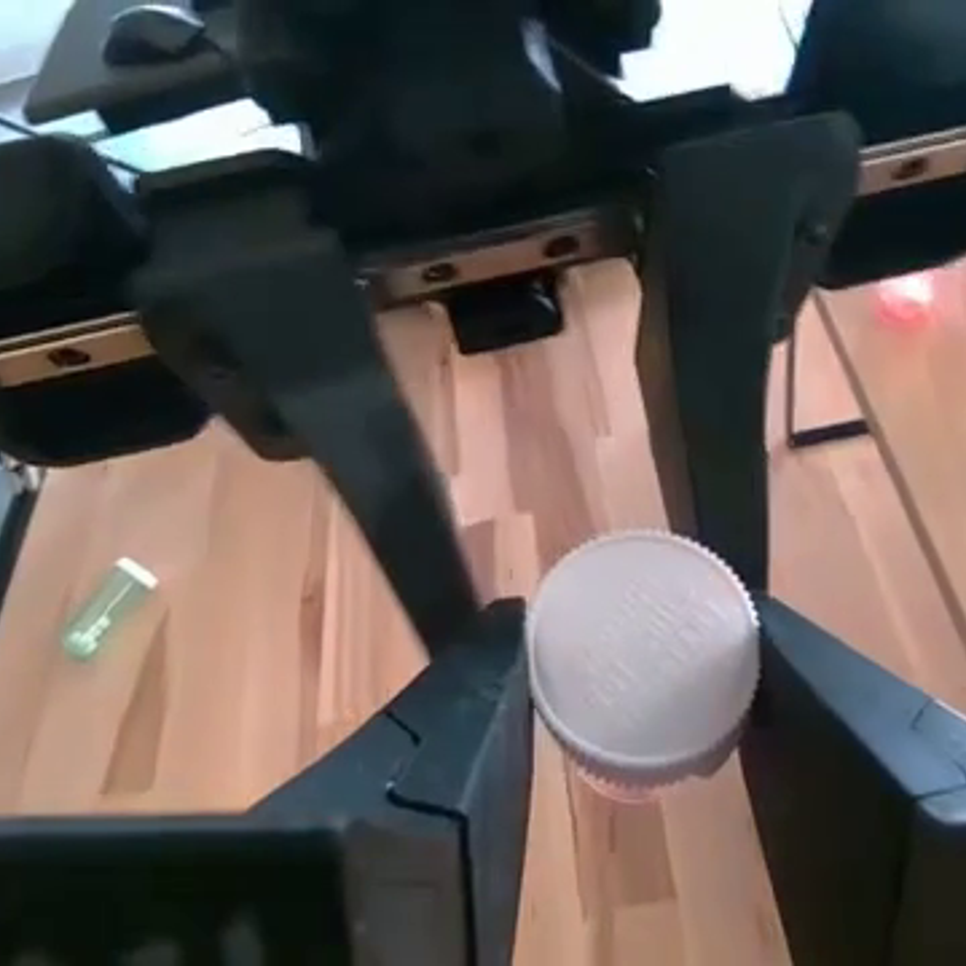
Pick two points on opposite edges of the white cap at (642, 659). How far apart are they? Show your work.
Real size ~ 2.7 cm
Endpoints: (642, 532), (642, 787)
Size in pixels = 787 - 532 = 255 px
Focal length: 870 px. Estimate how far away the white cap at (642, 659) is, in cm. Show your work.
Depth = focal length * real size / size in pixels = 870 * 2.7 / 255 = 9.2 cm
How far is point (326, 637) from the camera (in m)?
0.504
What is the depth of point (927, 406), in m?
0.339
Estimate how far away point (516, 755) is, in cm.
7.9
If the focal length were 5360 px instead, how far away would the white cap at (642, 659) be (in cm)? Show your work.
Depth = focal length * real size / size in pixels = 5360 * 2.7 / 255 = 56.8 cm
